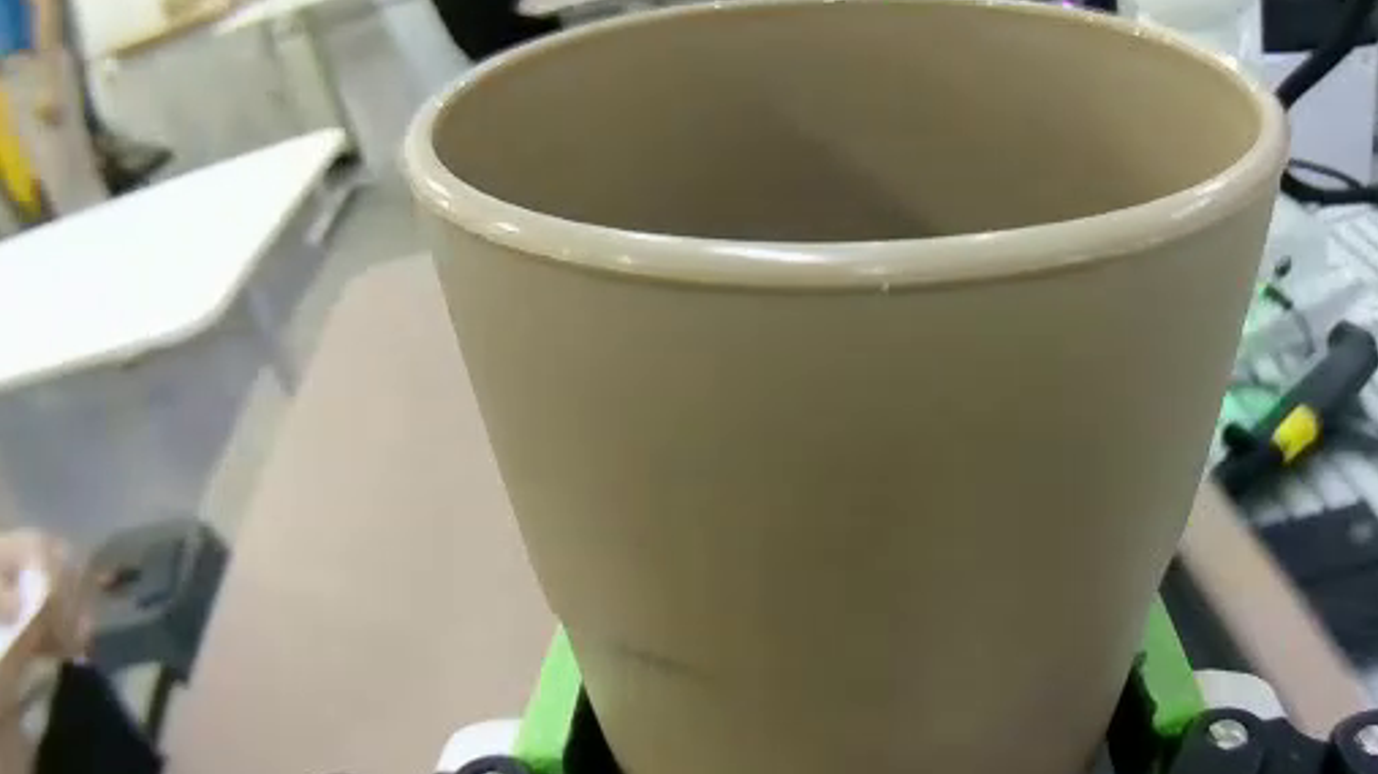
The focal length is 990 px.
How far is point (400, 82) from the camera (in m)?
3.652
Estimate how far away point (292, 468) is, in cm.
65.1
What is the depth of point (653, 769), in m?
0.094
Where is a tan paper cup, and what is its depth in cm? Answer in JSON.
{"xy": [846, 300], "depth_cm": 5.8}
